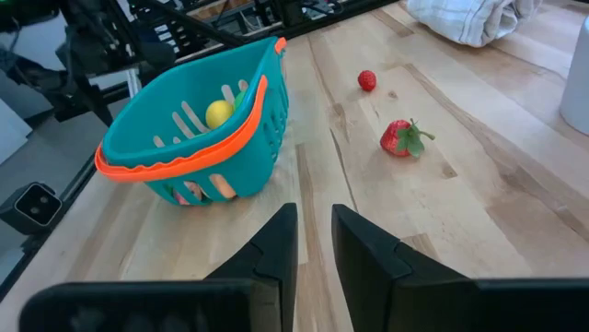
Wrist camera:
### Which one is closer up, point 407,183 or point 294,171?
point 407,183

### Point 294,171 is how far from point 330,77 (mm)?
210 mm

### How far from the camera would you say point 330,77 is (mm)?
460 mm

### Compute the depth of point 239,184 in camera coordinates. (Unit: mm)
283 mm

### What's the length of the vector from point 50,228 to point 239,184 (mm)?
273 mm

